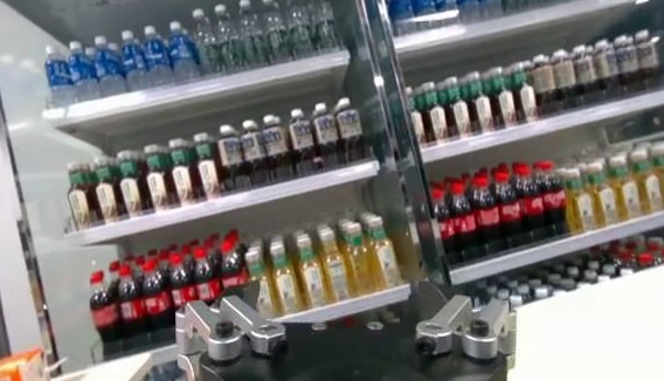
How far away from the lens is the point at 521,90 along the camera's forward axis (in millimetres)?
1189

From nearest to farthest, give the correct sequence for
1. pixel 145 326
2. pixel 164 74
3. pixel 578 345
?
pixel 578 345, pixel 145 326, pixel 164 74

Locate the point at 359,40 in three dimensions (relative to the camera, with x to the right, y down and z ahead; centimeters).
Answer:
(7.5, -41.4, 105.9)

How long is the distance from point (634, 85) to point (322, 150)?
1024 millimetres

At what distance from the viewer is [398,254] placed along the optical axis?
1116mm

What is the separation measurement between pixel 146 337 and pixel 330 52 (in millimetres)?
975

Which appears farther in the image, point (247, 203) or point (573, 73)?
point (573, 73)

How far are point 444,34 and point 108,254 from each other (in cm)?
134.2

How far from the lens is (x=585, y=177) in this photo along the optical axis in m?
1.200

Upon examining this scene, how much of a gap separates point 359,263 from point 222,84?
66.4 centimetres

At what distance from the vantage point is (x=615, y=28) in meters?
1.436

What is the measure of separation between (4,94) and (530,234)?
150.1 centimetres

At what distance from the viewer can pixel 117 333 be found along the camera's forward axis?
101.8cm

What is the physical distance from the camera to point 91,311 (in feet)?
3.295

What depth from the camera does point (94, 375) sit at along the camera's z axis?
2.374 feet

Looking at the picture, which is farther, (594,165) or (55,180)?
(594,165)

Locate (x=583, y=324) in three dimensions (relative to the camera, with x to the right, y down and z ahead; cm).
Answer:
(32.8, 17.4, 50.7)

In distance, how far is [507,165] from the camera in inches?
57.04

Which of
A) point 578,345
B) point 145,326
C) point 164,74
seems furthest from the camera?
point 164,74

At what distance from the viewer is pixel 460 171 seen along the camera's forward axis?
55.77 inches

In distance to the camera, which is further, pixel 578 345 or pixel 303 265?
pixel 303 265

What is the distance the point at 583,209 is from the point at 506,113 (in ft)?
1.214

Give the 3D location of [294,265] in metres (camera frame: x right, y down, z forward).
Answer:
(-0.113, 0.222, 1.128)
